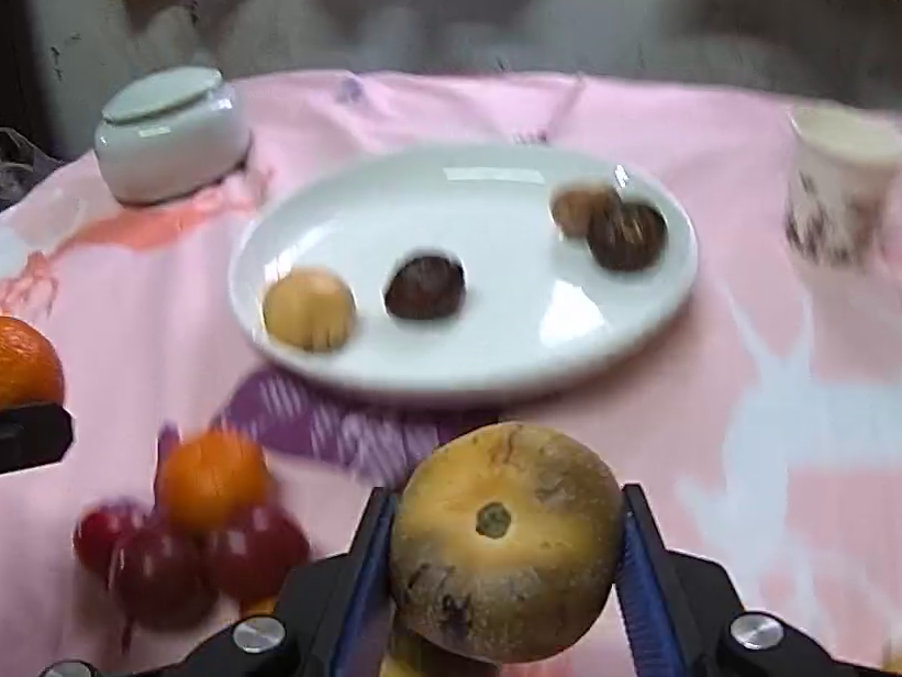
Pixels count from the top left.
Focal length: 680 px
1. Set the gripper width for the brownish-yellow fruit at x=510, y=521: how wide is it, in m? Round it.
The brownish-yellow fruit at x=510, y=521 measures 0.04 metres across.
